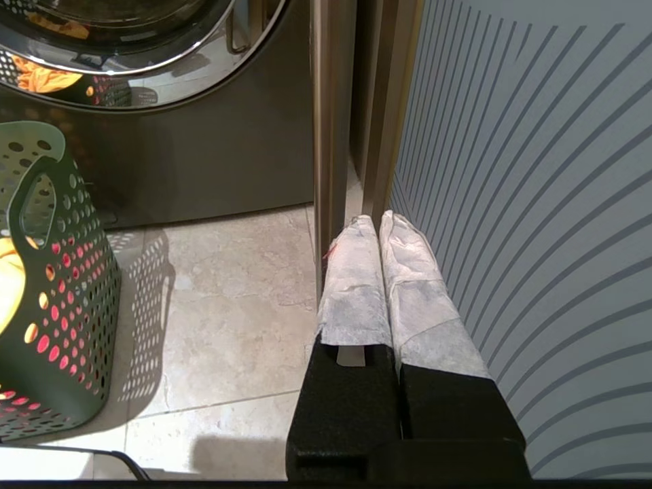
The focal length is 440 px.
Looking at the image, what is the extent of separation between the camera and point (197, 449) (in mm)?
665

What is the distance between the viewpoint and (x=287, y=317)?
803 millimetres

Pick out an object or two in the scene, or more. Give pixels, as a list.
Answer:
- striped panel (585, 203)

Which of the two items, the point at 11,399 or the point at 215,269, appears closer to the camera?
the point at 11,399

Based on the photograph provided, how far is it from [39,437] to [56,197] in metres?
0.37

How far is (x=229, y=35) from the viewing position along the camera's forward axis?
619mm

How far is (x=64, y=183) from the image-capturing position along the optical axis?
1.965ft

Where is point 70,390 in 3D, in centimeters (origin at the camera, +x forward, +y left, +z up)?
(59.5, 34.2, -19.7)

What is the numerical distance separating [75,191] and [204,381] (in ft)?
1.16

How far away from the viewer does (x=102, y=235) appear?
0.74m

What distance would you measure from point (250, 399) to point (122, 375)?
218mm

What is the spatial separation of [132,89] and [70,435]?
1.742 feet

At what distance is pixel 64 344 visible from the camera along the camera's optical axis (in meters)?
0.57

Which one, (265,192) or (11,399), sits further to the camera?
(265,192)

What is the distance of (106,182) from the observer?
0.80 metres

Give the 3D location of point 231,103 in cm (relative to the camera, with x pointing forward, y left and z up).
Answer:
(71.1, 15.1, 22.8)

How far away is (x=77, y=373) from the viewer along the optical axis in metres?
0.61
